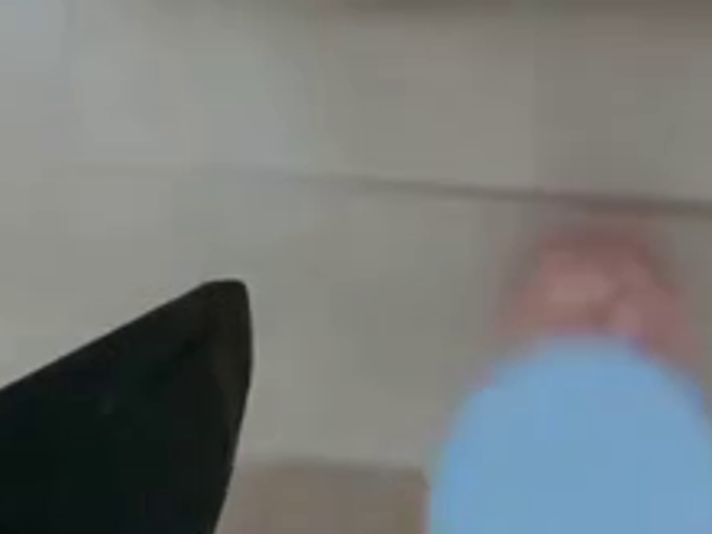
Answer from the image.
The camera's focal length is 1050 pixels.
Operator: Can you tell how far the surface at [597, 169] is from the camera, in centimetres? Use a full sentence.
Robot: The depth of the surface at [597, 169] is 15.3 centimetres.
Operator: Camera distance of the surface at [11, 231], in centimetres? Use a full sentence.
Robot: The depth at the surface at [11, 231] is 17.6 centimetres.
Operator: Which is nearer to us in this shot, the surface at [76, 480] or the surface at [567, 503]? Use a full sentence.
Robot: Between the surface at [76, 480] and the surface at [567, 503], the lens is nearest to the surface at [76, 480].
Operator: Taking 4 centimetres as the threshold, is the surface at [619, 432] beyond it from the camera?
Robot: Yes.
Operator: The surface at [11, 231] from the surface at [76, 480], distance, in centimetres? Use a full sentence.
Robot: The surface at [11, 231] and the surface at [76, 480] sit about 10.8 centimetres from each other.
Operator: Estimate the distance between the camera and the surface at [189, 357]. Use centimetres. Use a full sentence.
Robot: From the lens, the surface at [189, 357] is about 9.3 centimetres away.
Operator: need distance the surface at [189, 357] to the surface at [619, 432]
Use centimetres. Use a full sentence.
Robot: The straight-line distance between the surface at [189, 357] and the surface at [619, 432] is 3.9 centimetres.
